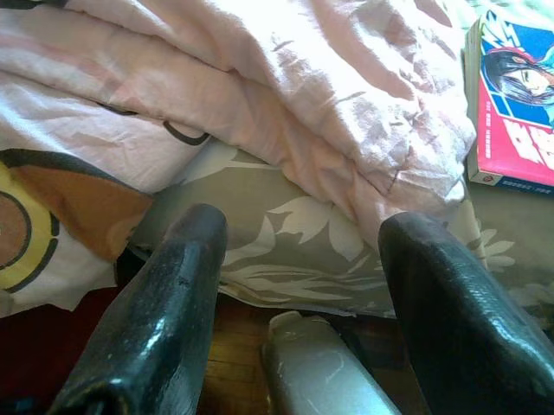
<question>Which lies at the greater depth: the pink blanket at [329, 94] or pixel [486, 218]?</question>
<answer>Pixel [486, 218] lies farther out.</answer>
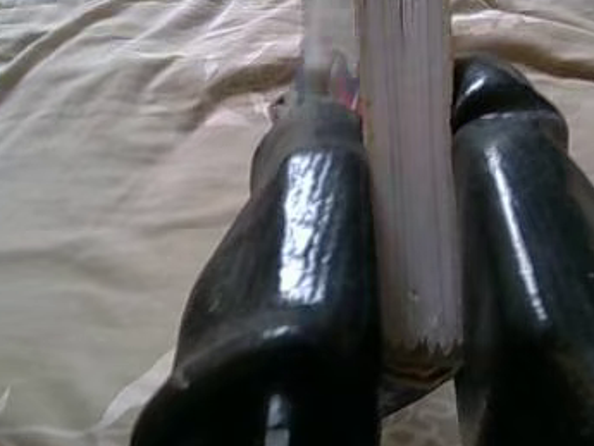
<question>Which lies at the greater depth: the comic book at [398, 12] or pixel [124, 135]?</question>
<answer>Pixel [124, 135] lies farther out.</answer>
